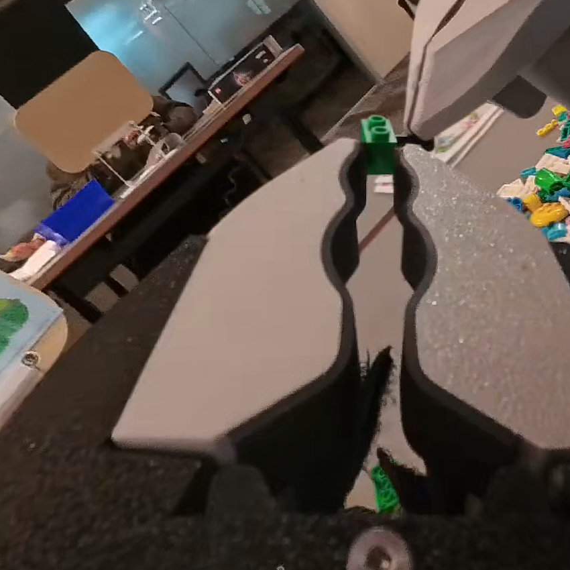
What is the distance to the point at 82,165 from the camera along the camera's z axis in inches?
67.27

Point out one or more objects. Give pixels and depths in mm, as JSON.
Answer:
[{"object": "green brick", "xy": [377, 135], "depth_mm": 129}]

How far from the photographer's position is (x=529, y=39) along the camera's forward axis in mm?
115

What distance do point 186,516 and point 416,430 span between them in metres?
0.031

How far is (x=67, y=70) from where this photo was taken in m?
1.603

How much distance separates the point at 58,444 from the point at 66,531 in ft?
0.035

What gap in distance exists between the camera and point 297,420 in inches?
2.84

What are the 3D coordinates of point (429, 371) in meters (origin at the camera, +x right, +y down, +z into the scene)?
(0.020, 0.011, 0.073)

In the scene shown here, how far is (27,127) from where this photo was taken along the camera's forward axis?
1.614m

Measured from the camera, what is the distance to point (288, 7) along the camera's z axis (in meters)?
3.961

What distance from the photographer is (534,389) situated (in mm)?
69

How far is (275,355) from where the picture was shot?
0.256 feet

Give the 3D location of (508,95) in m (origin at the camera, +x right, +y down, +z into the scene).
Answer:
(0.076, -0.064, 0.163)
